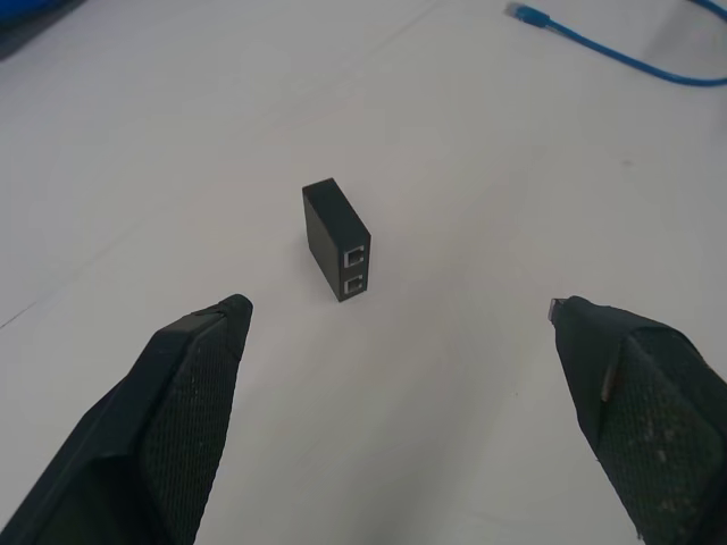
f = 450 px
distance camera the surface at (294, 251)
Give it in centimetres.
It's 26.9 centimetres away.
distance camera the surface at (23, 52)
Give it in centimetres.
It's 37.0 centimetres away.
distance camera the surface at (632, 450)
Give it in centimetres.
It's 7.0 centimetres away.
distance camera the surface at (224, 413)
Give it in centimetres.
It's 8.4 centimetres away.
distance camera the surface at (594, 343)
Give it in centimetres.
It's 8.0 centimetres away.
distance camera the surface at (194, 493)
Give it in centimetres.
It's 7.0 centimetres away.
